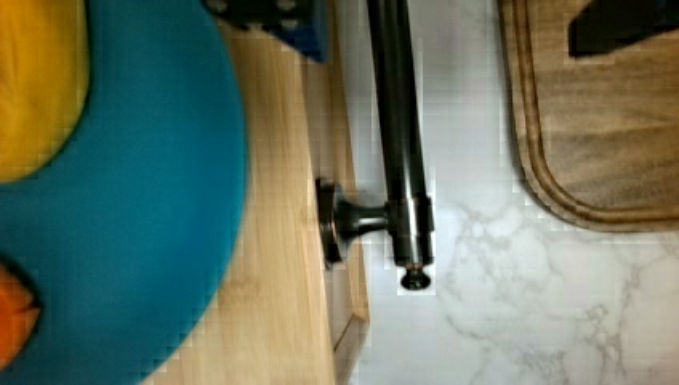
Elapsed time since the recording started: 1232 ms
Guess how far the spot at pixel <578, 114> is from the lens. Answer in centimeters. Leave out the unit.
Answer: 31.2
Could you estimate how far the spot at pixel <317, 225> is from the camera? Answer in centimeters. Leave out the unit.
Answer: 22.6
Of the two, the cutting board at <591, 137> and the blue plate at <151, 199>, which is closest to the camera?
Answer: blue plate
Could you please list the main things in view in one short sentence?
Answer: There is a blue plate with a yellow item and an orange item, a light wooden structure with a dark bar handle, a wooden board with a groove, a marbled surface, and parts of the gripper.
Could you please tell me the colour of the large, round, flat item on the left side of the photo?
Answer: Teal blue
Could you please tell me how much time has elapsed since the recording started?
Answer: 1232 ms
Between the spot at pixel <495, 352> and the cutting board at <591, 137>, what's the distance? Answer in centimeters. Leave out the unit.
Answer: 15.7
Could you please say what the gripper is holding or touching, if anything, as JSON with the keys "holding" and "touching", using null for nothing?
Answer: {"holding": null, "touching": null}
